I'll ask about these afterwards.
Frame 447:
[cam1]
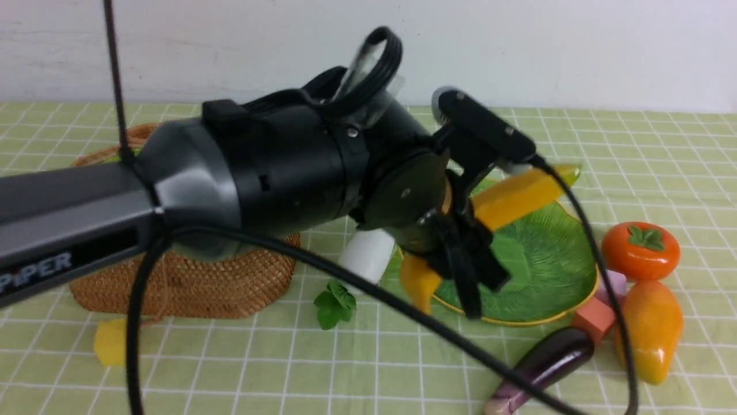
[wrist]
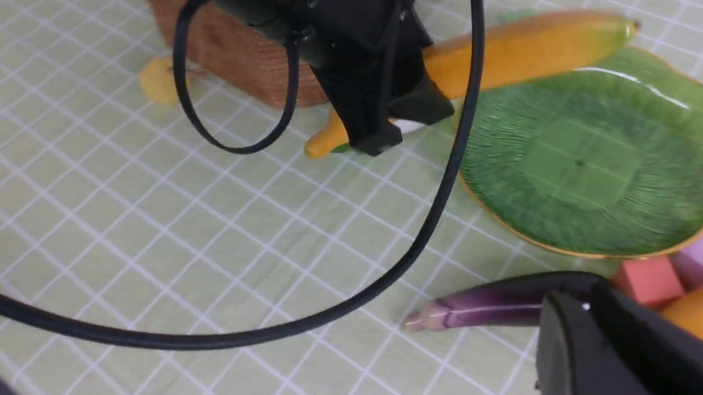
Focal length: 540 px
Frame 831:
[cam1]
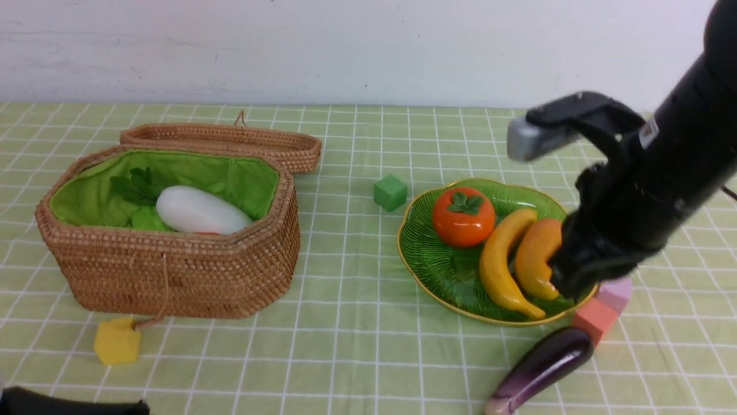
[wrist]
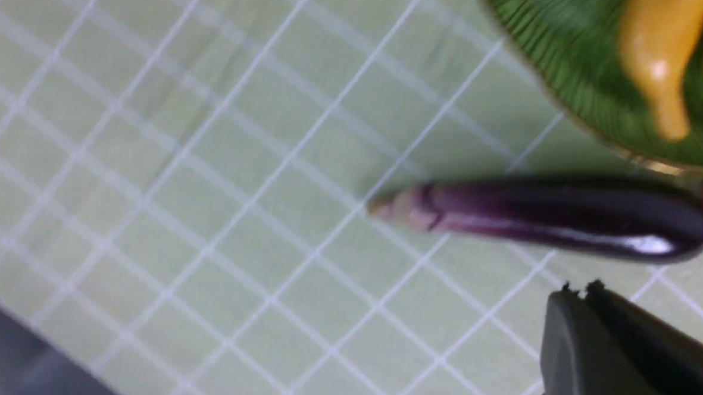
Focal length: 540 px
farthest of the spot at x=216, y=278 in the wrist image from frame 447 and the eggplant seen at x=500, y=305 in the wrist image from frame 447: spot at x=216, y=278 in the wrist image from frame 447
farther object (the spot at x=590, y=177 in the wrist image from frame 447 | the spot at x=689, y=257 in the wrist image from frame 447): spot at x=590, y=177 in the wrist image from frame 447
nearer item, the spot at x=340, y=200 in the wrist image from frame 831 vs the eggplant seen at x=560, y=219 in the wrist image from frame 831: eggplant seen at x=560, y=219 in the wrist image from frame 831
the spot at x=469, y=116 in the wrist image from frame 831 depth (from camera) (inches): 12
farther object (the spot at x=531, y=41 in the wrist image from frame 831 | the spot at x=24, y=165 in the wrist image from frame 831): spot at x=24, y=165 in the wrist image from frame 831
